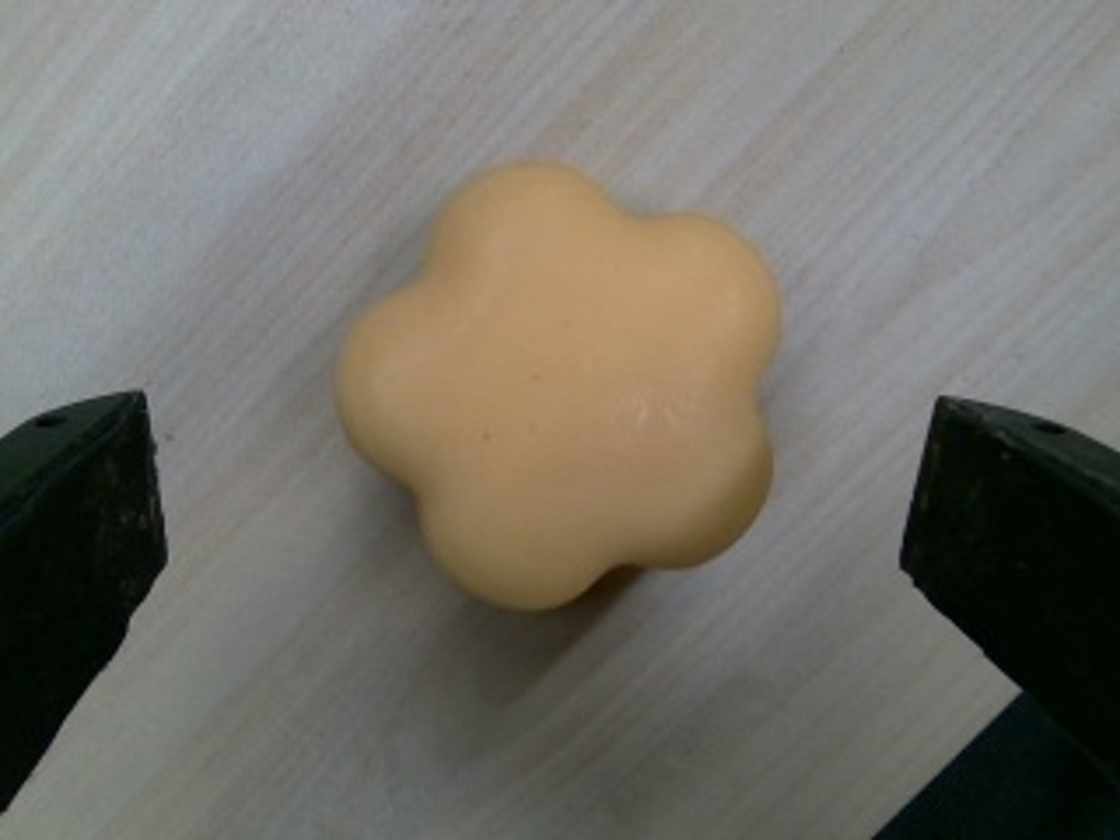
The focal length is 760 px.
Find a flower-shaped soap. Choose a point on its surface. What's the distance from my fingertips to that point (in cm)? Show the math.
Where the fingertips would meet: pixel (551, 434), depth ≈ 11.2 cm
Flower-shaped soap: pixel (551, 369), depth ≈ 10.2 cm
Ahead = object depth − fingertip depth = 10.2 − 11.2 = -1.0 cm
Right of the fingertips ≈ -0.1 cm
Down from the fingertips ≈ -0.9 cm
Total distance = √(ahead² + right² + down²) = √((-1.0)² + (-0.1)² + (-0.9)²) = 1.3 cm
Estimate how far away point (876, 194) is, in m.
0.133
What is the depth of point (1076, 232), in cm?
13.3
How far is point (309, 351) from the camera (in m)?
0.135
